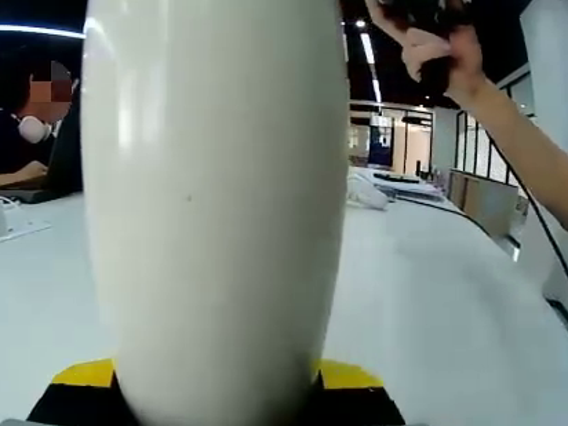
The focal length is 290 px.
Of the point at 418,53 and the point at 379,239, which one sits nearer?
the point at 418,53

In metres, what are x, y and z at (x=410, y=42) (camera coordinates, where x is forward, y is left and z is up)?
(0.226, -0.128, 0.161)

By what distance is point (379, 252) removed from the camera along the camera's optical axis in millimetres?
268

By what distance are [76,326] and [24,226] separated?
26.6cm

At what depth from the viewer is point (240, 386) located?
5.7 centimetres

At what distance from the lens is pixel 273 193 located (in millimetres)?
53

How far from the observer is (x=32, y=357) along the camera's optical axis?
8.1 centimetres

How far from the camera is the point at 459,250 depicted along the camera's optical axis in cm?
28.2

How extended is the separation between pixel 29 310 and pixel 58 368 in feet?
0.203

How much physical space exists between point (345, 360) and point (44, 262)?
0.231m

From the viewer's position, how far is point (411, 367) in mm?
109

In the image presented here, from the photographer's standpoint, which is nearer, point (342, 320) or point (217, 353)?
point (217, 353)

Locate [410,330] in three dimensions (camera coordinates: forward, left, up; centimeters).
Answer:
(13.9, -7.1, -6.1)

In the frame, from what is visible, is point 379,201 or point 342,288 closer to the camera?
point 342,288

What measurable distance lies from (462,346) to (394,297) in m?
0.065

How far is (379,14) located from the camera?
0.224 m

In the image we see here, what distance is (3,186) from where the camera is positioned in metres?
0.449

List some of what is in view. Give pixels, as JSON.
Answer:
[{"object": "seated person", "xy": [15, 146]}, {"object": "tall white water cup", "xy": [215, 160]}]
